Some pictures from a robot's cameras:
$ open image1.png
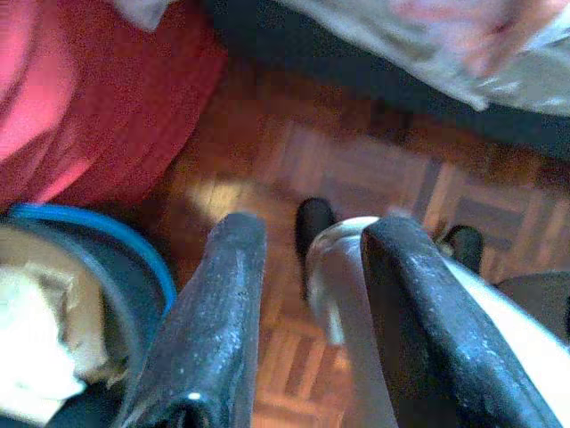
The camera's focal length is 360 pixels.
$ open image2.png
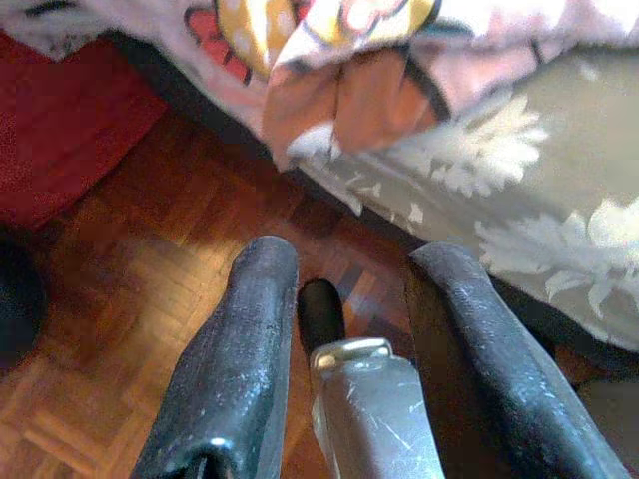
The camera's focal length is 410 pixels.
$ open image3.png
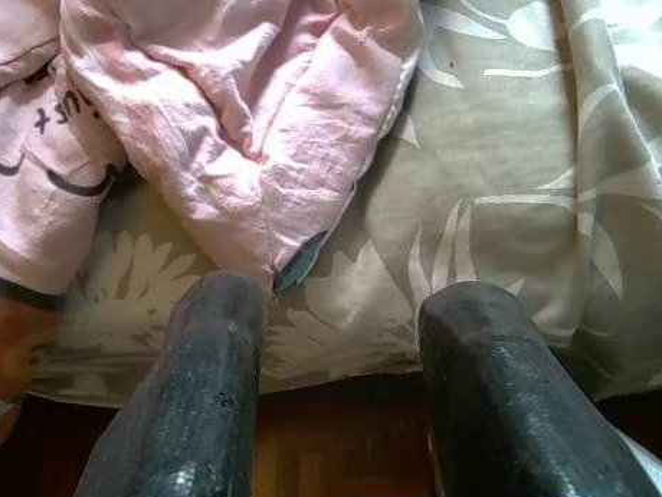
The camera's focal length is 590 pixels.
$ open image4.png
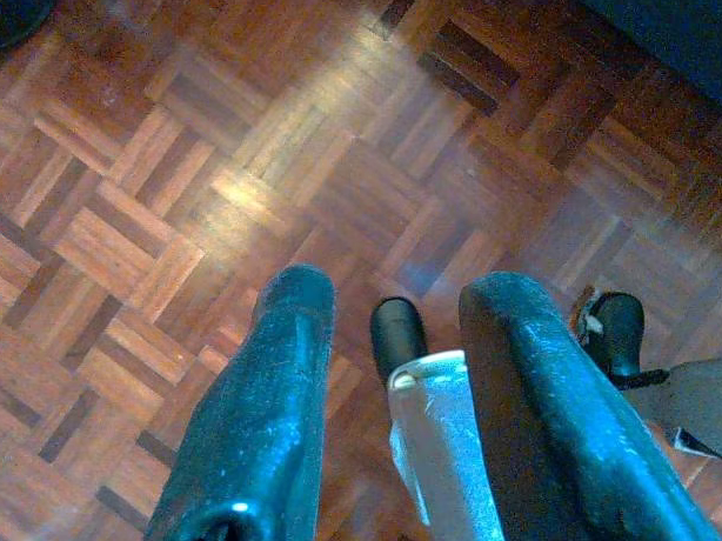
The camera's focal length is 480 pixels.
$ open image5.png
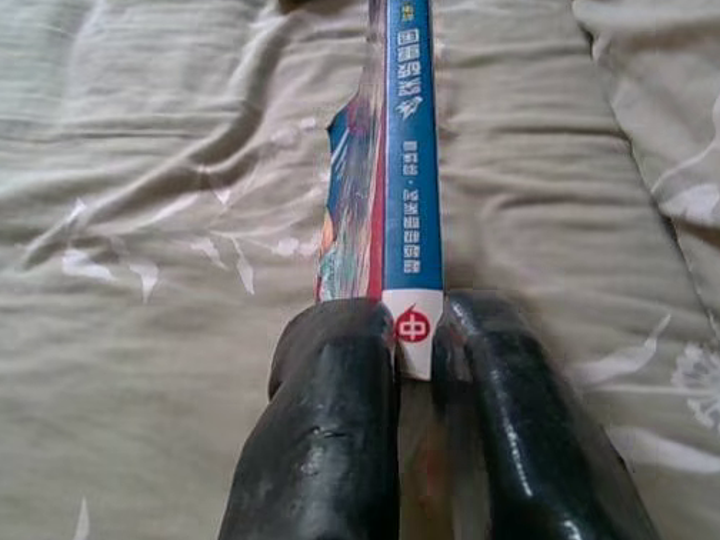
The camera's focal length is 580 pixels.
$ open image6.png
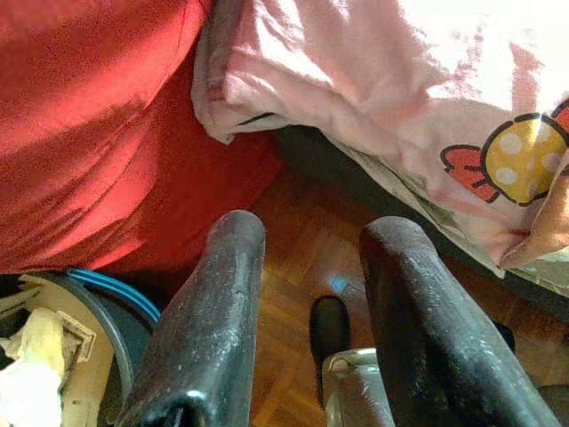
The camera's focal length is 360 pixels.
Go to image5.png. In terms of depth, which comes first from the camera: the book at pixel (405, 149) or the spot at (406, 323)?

spot at (406, 323)

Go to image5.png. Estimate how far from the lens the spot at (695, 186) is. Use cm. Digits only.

28.7

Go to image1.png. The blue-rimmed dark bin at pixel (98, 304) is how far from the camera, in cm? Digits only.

48.4

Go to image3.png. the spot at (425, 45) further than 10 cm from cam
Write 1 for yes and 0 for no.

1

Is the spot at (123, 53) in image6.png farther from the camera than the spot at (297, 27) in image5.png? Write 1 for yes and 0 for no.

0

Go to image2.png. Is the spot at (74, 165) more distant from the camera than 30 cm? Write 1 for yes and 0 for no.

1

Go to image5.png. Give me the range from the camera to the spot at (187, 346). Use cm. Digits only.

31.0

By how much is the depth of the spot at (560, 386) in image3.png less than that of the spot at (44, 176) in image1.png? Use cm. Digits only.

27.7

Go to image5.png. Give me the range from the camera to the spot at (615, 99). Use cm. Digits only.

36.5

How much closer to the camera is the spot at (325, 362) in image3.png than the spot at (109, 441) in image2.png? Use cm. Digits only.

30.3

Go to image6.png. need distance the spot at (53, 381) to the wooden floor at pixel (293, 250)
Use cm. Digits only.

41.6

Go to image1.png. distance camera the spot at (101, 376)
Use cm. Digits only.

51.7

